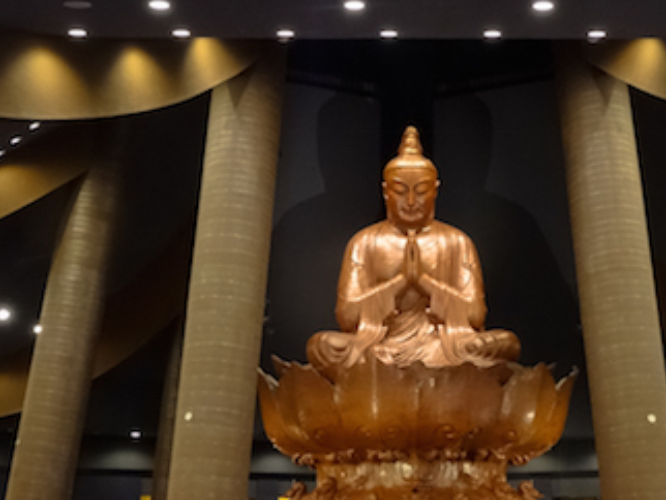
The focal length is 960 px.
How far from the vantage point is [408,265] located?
62.7 ft

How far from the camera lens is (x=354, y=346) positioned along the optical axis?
59.5 ft

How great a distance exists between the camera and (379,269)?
1923cm

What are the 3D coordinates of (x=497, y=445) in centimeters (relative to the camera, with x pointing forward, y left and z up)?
(1801, -315, -374)

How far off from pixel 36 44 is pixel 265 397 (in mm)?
8424

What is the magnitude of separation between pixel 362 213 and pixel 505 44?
547cm

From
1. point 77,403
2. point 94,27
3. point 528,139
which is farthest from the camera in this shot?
point 528,139

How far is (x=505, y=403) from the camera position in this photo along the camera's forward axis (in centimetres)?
1772

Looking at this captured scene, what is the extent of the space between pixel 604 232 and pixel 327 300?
1301 centimetres

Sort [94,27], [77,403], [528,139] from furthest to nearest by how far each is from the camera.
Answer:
[528,139] → [77,403] → [94,27]

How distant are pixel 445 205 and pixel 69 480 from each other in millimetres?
12159

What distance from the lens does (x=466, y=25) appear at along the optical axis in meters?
12.2

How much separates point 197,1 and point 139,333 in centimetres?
1285

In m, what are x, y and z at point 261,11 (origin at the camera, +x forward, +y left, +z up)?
(11.74, 0.81, 2.78)

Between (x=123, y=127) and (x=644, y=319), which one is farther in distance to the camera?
(x=123, y=127)

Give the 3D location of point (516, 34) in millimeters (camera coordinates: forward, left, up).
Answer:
(12462, -2351, 2732)

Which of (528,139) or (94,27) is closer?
(94,27)

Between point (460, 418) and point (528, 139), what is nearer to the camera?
point (460, 418)

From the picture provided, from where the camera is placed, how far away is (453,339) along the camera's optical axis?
1805 centimetres

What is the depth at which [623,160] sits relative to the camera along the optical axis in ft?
45.7

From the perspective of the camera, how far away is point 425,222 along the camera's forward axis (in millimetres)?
19772

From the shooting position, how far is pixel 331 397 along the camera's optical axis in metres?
18.0

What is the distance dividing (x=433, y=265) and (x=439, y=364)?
2373 millimetres
